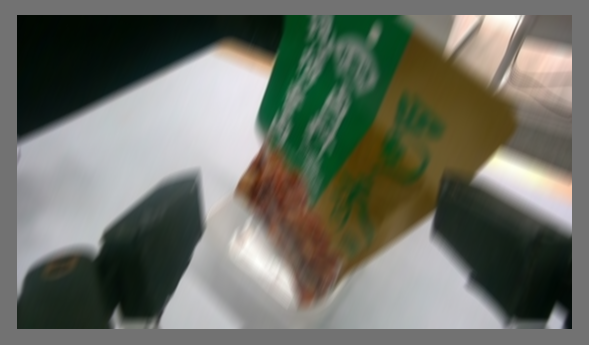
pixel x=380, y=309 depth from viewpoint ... 9.9 in.
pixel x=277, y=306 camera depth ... 10.3 in.
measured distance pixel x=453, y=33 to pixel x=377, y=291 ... 64.5 in.
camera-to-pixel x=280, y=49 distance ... 8.2 in.
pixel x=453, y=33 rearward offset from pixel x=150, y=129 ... 39.9 in.
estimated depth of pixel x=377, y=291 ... 10.3 in.
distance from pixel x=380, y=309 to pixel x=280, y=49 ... 9.2 in.
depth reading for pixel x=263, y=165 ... 10.9 in.
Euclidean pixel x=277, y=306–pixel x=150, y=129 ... 13.4 in.
